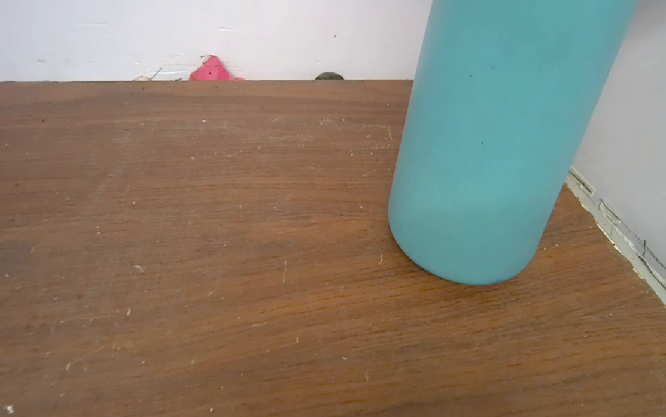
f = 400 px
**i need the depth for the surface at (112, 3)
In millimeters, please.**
roughly 361 mm

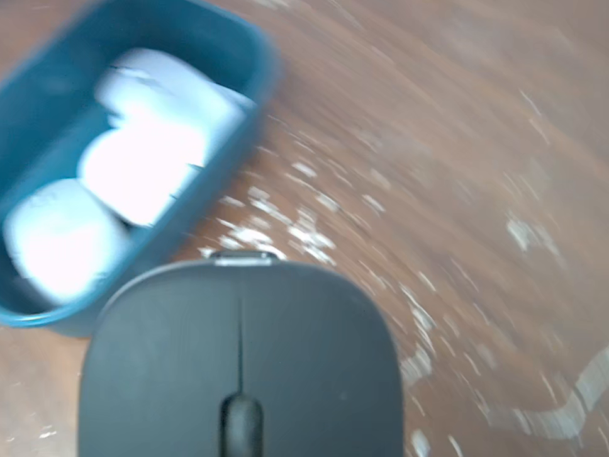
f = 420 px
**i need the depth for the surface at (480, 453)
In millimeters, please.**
roughly 247 mm

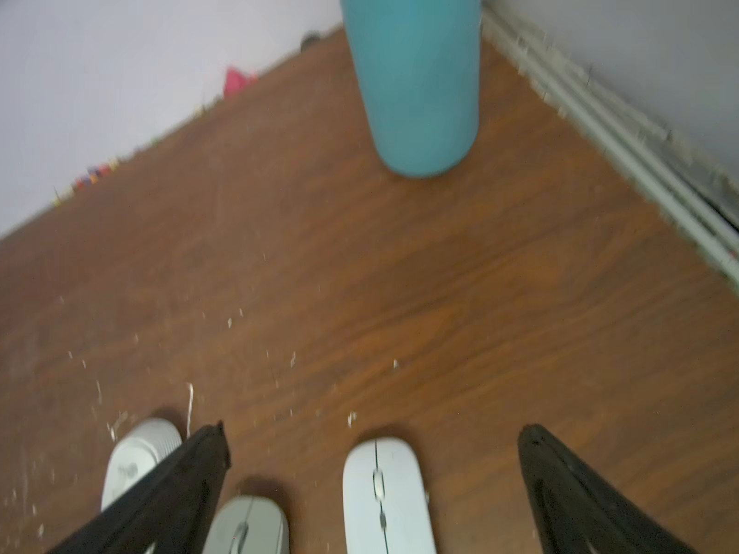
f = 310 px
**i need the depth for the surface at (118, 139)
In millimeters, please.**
roughly 406 mm

